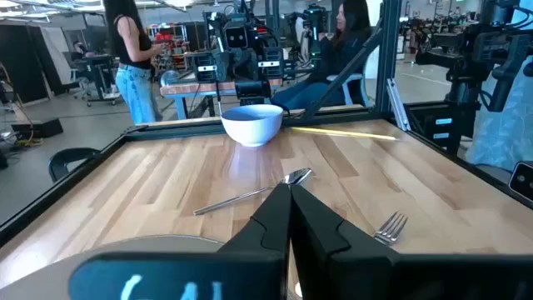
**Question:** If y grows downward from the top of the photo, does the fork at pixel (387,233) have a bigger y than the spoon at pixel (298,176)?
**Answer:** yes

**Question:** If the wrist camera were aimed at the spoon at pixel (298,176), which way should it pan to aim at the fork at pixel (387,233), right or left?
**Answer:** right

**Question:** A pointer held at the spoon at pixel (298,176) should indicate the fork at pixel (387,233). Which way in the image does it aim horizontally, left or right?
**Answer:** right

